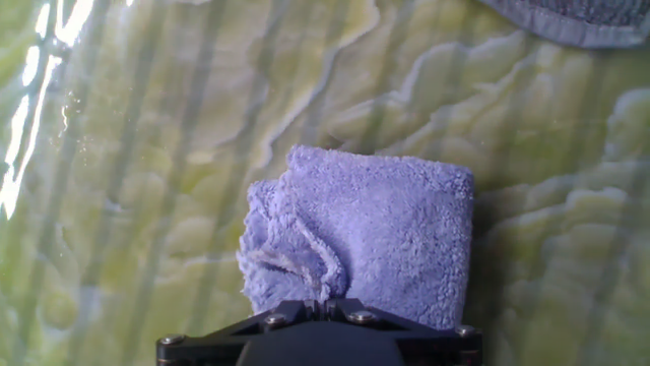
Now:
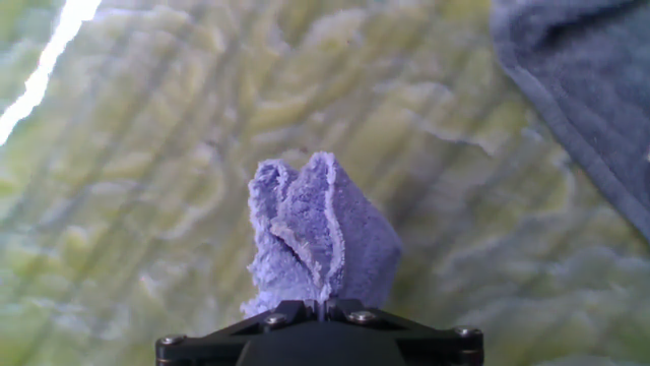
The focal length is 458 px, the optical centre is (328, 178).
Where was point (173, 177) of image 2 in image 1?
out of view
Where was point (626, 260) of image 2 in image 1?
[483, 48]
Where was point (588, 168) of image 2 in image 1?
out of view
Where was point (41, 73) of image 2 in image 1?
out of view
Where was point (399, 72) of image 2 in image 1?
out of view
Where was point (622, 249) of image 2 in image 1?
[470, 36]
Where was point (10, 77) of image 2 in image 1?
out of view
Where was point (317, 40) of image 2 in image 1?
out of view
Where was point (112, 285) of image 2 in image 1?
out of view
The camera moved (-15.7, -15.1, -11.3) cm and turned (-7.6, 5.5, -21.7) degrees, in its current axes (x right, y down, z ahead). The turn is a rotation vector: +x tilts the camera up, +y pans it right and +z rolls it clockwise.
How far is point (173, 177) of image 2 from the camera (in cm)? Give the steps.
In image 1: out of view, so can't triangulate
Depth ≈ 41.0 cm
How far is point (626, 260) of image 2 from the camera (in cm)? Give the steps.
In image 1: (483, 48)
Lens distortion: small
With the camera's turn undone = (483, 48) rotated by (7.6, -5.5, 21.7) degrees = (489, 47)
Shift in y = 47 − 260 = -213 px
Pixels from centre = 47 − 178 = -131 px
Depth = (focal length × move down − pixels from centre × move ahead) ÷ shift = (458 × (-15.1) − (-131) × (-11.3)) ÷ (-213) = (-6915.8 − 1480.3) ÷ (-213) = -8396.1 ÷ (-213) = 39.4 cm
